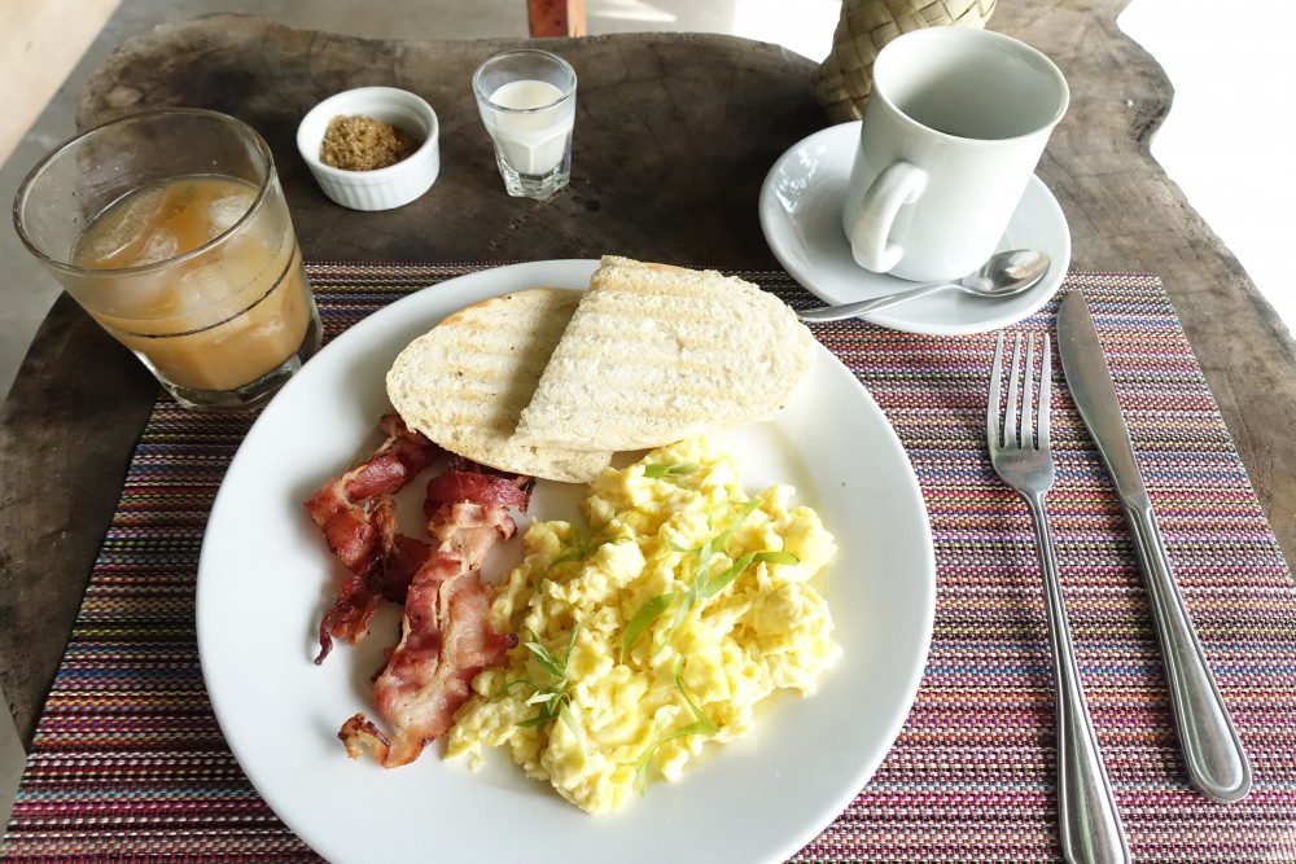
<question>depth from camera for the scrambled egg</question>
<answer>346 mm</answer>
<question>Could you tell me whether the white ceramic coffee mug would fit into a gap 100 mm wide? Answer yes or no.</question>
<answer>yes</answer>
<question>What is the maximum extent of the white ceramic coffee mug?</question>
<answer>104 mm</answer>
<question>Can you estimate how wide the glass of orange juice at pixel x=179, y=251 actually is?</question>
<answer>86 mm</answer>
